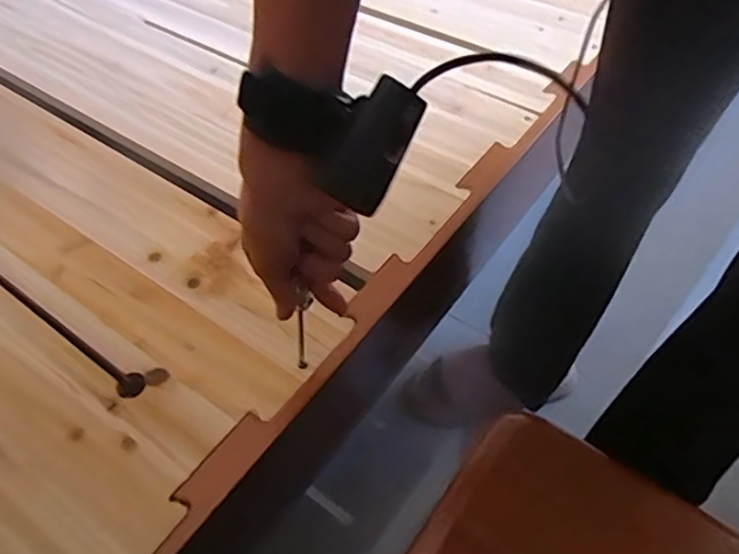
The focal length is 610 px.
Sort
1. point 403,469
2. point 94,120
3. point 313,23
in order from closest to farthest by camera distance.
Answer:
1. point 313,23
2. point 94,120
3. point 403,469

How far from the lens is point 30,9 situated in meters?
0.876

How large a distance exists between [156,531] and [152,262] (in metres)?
0.253

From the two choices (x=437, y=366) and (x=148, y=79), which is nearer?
(x=148, y=79)

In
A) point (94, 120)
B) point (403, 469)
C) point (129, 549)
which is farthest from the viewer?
point (403, 469)

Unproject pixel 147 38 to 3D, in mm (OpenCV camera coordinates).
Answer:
(-313, -337, 838)

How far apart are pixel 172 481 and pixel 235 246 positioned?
0.235 m

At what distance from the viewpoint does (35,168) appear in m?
0.637

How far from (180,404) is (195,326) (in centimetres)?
7.5

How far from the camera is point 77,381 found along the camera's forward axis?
48.7cm

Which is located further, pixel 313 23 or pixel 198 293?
pixel 198 293

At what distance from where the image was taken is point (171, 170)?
0.663 m

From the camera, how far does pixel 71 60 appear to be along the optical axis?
0.794 metres

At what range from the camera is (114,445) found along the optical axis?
45.5 cm

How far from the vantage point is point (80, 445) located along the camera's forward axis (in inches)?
17.87

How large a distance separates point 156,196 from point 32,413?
256mm

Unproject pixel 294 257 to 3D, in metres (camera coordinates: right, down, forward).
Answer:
(-0.048, -0.013, 0.388)

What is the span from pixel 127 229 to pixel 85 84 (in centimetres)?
28.5

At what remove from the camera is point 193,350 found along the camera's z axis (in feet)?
1.681

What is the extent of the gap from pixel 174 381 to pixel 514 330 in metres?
0.526

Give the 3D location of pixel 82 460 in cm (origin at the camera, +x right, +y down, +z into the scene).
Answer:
(-21.7, 13.9, 44.6)

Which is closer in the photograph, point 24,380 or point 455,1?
point 24,380

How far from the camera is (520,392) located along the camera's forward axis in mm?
867
